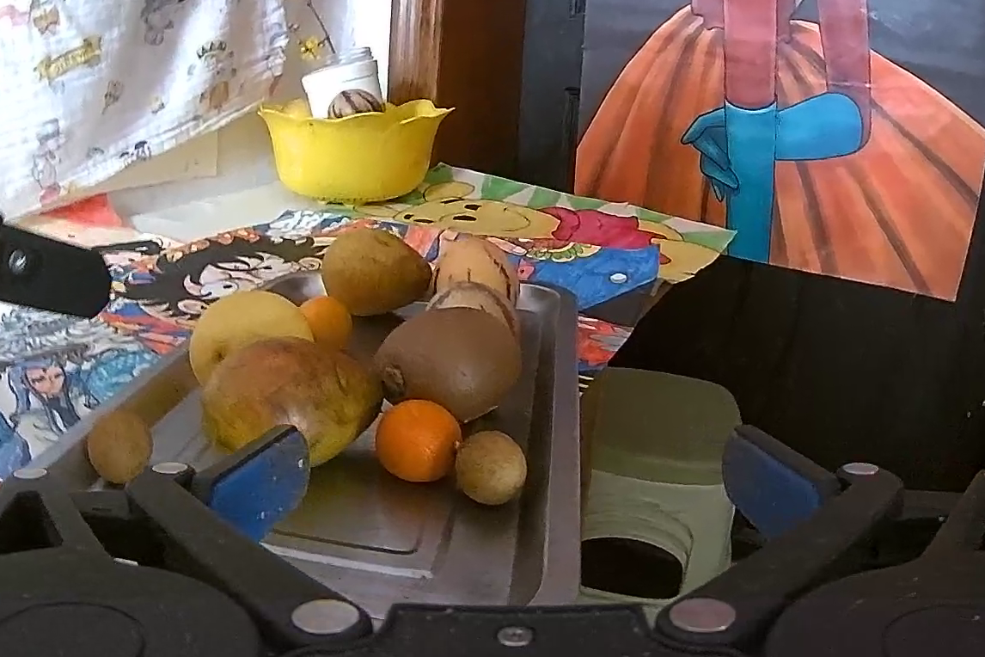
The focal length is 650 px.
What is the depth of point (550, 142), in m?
0.966
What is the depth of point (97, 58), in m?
0.464
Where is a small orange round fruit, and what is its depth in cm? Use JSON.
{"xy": [414, 434], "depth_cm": 22.9}
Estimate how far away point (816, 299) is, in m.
0.861
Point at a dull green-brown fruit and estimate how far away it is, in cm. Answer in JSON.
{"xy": [457, 360], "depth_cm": 25.2}
